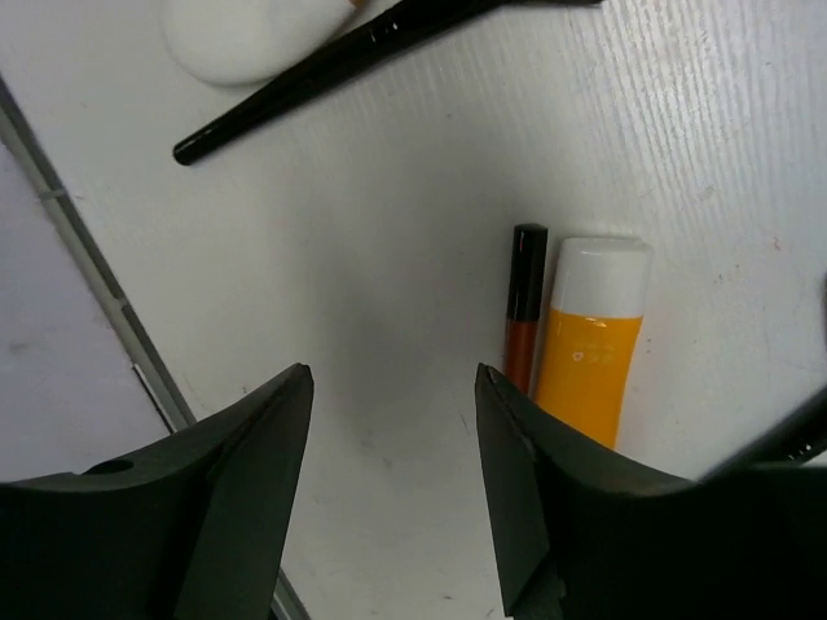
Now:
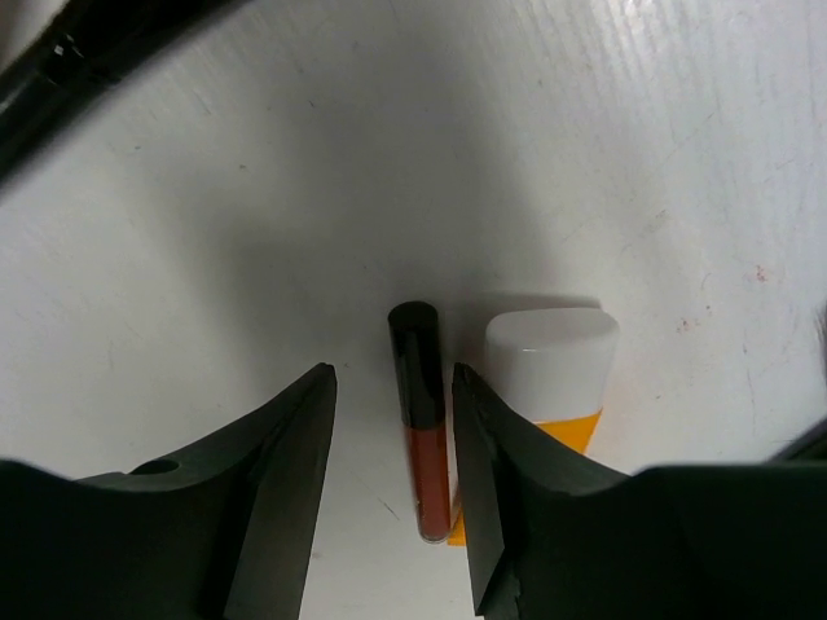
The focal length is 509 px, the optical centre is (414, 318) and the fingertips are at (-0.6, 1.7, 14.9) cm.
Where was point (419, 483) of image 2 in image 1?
[511, 370]
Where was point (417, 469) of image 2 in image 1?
[511, 359]
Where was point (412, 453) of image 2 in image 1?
[509, 346]
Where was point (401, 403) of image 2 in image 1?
[509, 298]
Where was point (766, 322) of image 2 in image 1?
[780, 286]
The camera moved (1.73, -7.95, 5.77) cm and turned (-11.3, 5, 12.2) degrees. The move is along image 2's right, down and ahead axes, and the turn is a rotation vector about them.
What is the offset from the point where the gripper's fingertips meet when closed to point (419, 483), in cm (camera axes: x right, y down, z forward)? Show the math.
In image 1: (511, 370)
Lens distortion: small
Without the rotation = (511, 370) rotated by (11.3, -5, -12.2) degrees = (464, 253)
Disparity in y = 253 - 483 = -230 px
Pixels from centre = 253 - 318 = -65 px
Depth = (focal length × move down - pixels from centre × move ahead) / disparity = (509 × (-7.95) - (-65) × 5.77) / (-230) = (-4046.55 - (-375.05)) / (-230) = -3671.5 / (-230) = 16.0 cm
Right of the camera = (x - centre x) × depth / focal length = (419 - 414) × 16.0 / 509 = 0.2 cm
Down from the camera = (y - centre y) × depth / focal length = (483 - 318) × 16.0 / 509 = 5.2 cm
Offset = (right, down, depth) - fingertips = (0.2, 5.2, 16.0) - (-0.6, 1.7, 14.9) = (0.8, 3.5, 1.1) cm
If I closed now, would that point be between the fingertips? no
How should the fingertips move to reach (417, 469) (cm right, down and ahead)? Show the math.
In image 1: (511, 359)
Lens distortion: small
Without the rotation = (511, 359) rotated by (11.3, -5, -12.2) degrees = (462, 242)
Disparity in y = 242 - 469 = -227 px
Pixels from centre = 242 - 318 = -76 px
Depth = (focal length × move down - pixels from centre × move ahead) / disparity = (509 × (-7.95) - (-76) × 5.77) / (-227) = (-4046.55 - (-438.52)) / (-227) = -3608.03 / (-227) = 15.9 cm
Right of the camera = (x - centre x) × depth / focal length = (417 - 414) × 15.9 / 509 = 0.1 cm
Down from the camera = (y - centre y) × depth / focal length = (469 - 318) × 15.9 / 509 = 4.7 cm
Offset = (right, down, depth) - fingertips = (0.1, 4.7, 15.9) - (-0.6, 1.7, 14.9) = (0.7, 3.0, 1.0) cm
If I closed now, would that point be between the fingertips? no
